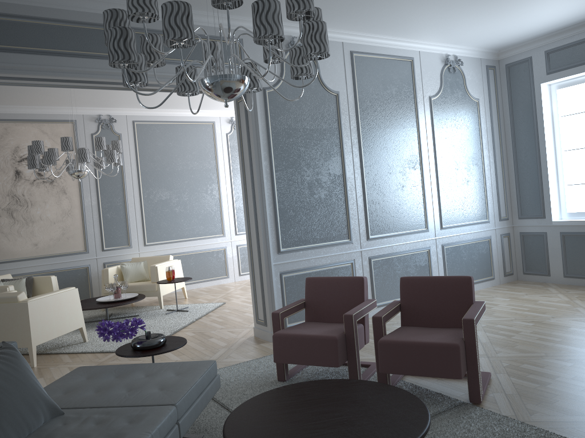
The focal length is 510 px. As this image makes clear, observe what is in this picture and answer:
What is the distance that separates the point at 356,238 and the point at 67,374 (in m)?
2.87

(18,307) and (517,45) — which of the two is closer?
(18,307)

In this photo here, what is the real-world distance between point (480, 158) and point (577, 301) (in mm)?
1875

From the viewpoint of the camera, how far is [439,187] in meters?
5.44

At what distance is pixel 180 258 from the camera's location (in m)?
7.67

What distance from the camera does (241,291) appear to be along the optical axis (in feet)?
23.5

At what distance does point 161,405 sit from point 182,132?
6087mm

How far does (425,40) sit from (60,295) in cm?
440

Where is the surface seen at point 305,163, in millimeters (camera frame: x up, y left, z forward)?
(422, -116, 4557)

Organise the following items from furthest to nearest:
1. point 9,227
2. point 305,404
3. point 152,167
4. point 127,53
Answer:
1. point 152,167
2. point 9,227
3. point 305,404
4. point 127,53

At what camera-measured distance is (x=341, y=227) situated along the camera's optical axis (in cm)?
474

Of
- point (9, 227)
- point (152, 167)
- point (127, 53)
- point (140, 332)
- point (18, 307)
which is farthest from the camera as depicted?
point (152, 167)

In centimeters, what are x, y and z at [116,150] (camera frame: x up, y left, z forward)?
(67, 198, 571)

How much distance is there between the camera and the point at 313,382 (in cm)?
258

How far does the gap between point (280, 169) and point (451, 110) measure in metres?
2.33

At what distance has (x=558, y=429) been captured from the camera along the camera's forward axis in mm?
2362

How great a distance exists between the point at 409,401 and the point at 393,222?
297 cm

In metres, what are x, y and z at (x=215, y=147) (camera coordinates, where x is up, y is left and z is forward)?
(1.00, 1.23, 8.03)

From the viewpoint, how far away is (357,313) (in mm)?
3121

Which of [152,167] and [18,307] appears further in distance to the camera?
[152,167]

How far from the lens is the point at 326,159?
468 centimetres

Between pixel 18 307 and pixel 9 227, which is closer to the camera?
pixel 18 307

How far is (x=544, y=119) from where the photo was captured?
5.68 meters
